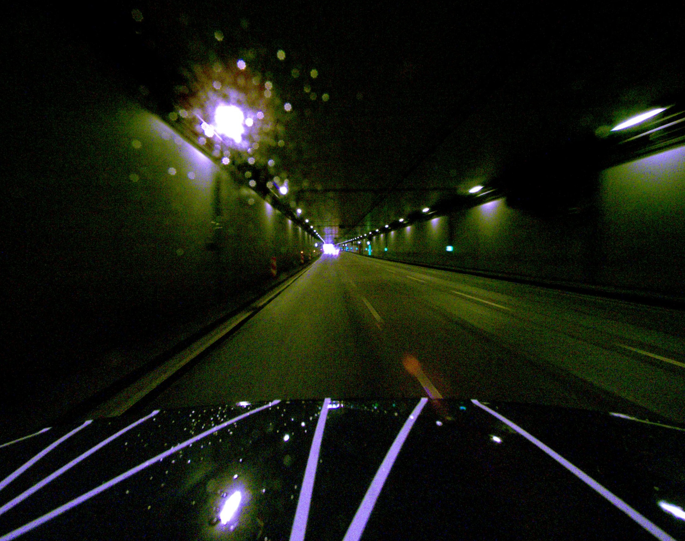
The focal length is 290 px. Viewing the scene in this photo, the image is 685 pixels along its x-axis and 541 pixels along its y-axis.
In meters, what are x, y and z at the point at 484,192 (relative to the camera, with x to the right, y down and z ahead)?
(8.19, -4.55, 16.79)

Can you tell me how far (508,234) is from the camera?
49.0 ft

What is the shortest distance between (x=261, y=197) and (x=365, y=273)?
9019 mm

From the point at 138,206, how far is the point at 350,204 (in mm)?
17728

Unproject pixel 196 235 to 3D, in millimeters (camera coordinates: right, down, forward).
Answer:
(-3771, -890, 7136)

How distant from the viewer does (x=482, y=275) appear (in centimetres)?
1553

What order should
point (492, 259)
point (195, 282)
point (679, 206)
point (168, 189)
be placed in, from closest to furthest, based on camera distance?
point (168, 189)
point (195, 282)
point (679, 206)
point (492, 259)

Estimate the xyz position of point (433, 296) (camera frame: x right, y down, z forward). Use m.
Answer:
(3.13, 0.89, 10.19)

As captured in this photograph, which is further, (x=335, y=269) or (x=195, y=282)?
(x=335, y=269)

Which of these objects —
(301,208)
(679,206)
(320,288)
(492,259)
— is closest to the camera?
(679,206)

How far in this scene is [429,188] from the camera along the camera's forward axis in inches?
637

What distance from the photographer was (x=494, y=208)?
635 inches

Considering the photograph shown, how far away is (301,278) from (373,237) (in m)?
45.6

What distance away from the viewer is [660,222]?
27.1ft

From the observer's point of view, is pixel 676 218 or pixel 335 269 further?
pixel 335 269

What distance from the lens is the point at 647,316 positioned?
702cm

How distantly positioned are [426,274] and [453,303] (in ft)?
30.4

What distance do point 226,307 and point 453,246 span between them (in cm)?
1803

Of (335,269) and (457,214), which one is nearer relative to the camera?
(457,214)

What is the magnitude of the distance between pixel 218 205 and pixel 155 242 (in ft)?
11.1

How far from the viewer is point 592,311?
771 cm

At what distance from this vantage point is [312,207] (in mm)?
22945

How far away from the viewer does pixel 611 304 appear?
8.35m
